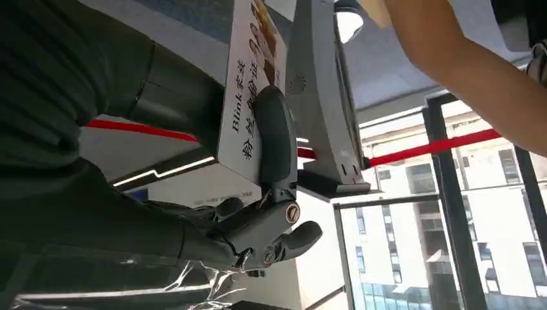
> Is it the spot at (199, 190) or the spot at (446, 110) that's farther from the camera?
I think the spot at (199, 190).
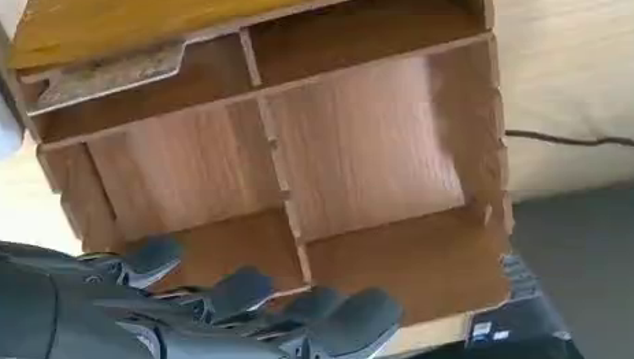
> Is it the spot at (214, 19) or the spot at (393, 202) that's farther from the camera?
I think the spot at (393, 202).
